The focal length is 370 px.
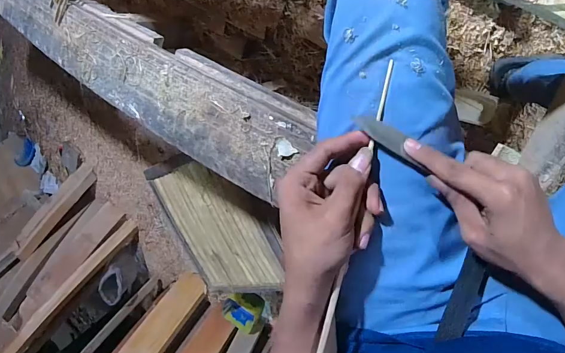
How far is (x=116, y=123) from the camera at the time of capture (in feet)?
4.73

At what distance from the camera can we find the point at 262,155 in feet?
1.71

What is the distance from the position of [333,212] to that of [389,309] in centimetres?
13.4

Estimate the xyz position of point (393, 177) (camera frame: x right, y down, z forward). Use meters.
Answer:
(0.096, 0.001, 0.312)

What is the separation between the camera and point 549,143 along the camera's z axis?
0.42 metres

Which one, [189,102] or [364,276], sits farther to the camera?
[189,102]

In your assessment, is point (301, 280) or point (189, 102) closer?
point (301, 280)

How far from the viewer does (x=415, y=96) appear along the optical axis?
29.6 cm

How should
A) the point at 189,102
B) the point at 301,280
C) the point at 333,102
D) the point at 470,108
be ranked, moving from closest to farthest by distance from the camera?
the point at 301,280 < the point at 333,102 < the point at 189,102 < the point at 470,108

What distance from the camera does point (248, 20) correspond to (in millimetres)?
864

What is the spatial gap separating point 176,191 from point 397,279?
0.76 metres

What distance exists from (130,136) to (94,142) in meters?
0.29

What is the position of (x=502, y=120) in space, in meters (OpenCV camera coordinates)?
(0.510, -0.129, 0.745)

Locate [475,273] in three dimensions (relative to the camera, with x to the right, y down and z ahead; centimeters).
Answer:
(18.0, 9.9, 31.3)

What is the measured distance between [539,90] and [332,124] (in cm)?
54.9

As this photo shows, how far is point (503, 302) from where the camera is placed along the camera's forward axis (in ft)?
1.04

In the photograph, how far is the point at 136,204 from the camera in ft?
4.89

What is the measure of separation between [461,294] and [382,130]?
0.574ft

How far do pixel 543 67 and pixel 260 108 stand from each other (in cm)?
61.7

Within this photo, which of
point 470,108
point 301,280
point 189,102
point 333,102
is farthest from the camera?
point 470,108

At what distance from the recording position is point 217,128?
21.28 inches

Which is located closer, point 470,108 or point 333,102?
point 333,102

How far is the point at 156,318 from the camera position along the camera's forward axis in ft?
4.19
